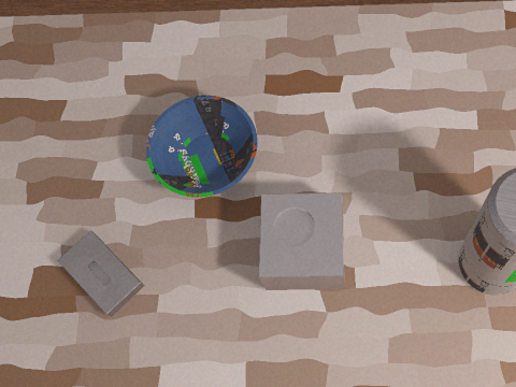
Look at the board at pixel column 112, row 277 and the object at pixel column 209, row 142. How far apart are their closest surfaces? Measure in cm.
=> 6.6 centimeters
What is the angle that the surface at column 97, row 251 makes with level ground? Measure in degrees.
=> 0°
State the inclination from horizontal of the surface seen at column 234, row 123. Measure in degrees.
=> 53°
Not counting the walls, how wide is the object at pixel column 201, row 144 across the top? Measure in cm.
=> 8.3 centimeters
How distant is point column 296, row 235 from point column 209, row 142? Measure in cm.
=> 12.6 centimeters
